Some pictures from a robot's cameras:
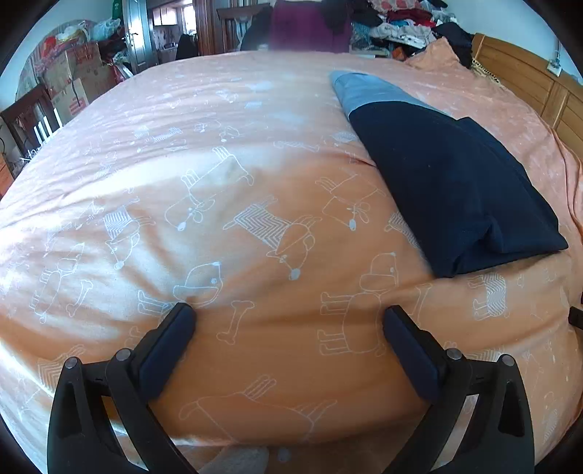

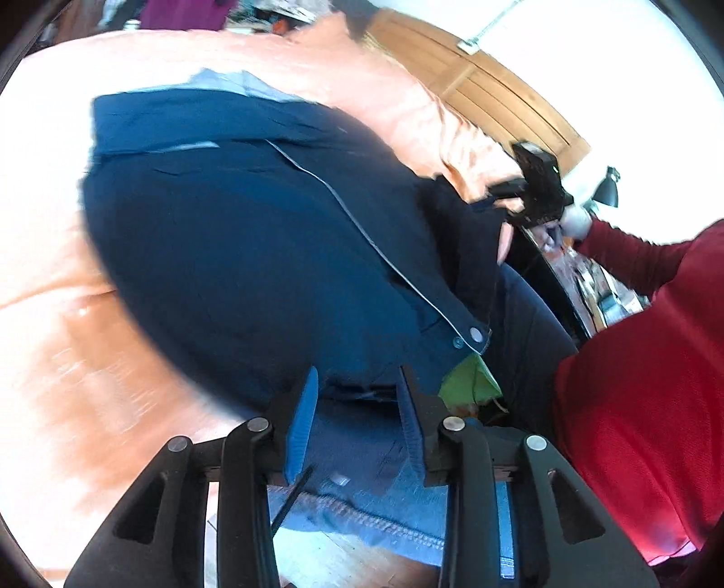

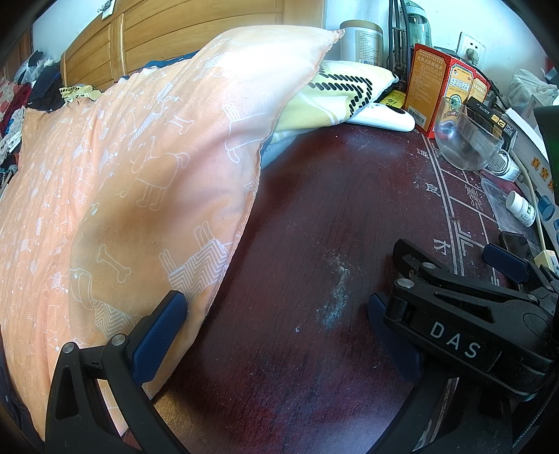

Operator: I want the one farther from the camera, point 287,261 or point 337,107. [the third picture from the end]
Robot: Point 337,107.
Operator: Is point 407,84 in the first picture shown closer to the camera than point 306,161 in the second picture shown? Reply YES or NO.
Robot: NO.
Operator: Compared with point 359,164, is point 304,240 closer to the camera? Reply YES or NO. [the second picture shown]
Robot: YES.
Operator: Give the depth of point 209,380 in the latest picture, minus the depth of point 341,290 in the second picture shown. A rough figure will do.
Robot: -0.15m.
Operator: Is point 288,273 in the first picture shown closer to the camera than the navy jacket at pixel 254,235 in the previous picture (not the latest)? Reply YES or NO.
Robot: YES.
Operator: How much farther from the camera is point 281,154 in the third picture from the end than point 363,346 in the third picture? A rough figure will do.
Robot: 0.09m.
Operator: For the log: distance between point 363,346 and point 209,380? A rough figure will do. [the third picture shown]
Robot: About 0.07m.
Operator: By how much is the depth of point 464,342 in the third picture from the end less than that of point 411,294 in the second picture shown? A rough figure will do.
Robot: 0.18m.
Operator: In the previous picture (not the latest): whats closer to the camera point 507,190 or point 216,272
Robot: Point 216,272.
